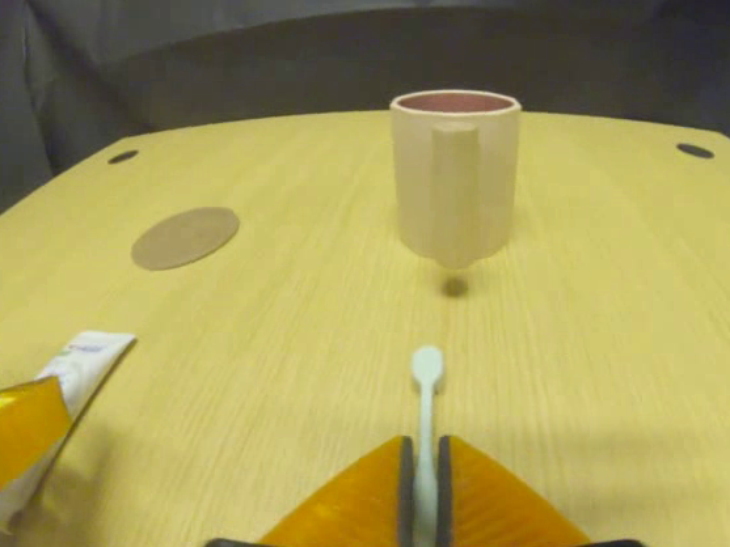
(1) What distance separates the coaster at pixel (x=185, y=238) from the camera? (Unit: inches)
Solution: Maybe 12.7 in.
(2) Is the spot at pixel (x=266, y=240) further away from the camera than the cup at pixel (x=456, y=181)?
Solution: yes
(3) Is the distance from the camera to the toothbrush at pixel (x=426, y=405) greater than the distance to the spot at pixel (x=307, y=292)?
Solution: no
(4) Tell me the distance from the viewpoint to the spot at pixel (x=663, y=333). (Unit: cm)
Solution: I'd estimate 18.3 cm.
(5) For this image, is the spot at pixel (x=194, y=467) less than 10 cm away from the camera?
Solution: no
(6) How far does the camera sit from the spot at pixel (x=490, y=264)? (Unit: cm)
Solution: 25.3 cm, roughly.
